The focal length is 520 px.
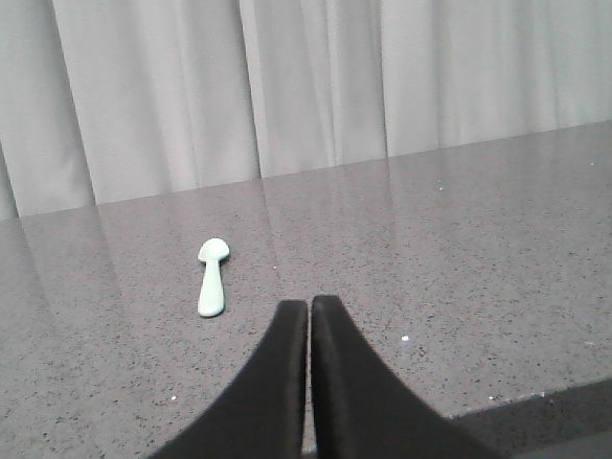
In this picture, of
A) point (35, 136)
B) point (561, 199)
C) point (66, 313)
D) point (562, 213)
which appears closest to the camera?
point (66, 313)

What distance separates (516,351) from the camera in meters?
0.34

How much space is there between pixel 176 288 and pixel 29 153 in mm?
472

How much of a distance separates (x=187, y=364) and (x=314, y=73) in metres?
0.62

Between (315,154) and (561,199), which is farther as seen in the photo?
(315,154)

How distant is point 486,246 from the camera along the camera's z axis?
506 mm

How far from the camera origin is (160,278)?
1.739 ft

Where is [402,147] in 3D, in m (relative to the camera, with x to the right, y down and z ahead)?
(0.173, -0.146, 0.924)

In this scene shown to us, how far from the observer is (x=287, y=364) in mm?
89

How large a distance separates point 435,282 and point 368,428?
39.1 cm

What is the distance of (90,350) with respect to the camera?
1.362ft

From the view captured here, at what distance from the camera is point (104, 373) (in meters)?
0.38

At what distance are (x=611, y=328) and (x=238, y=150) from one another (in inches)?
25.35

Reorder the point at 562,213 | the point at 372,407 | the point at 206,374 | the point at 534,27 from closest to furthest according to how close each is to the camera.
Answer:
the point at 372,407, the point at 206,374, the point at 562,213, the point at 534,27

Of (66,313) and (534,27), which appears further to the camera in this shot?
(534,27)

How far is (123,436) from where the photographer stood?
31.6 centimetres

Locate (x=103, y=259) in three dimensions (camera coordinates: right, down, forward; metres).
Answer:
(-0.235, 0.035, 0.607)

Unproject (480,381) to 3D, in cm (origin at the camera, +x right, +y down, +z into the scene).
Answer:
(10.5, 9.1, 32.1)

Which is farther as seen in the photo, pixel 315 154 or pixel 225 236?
pixel 315 154

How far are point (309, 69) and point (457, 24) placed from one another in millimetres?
274

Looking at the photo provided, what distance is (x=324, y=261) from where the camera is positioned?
520mm

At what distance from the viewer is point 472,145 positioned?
3.030 feet

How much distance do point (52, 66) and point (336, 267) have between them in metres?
0.58
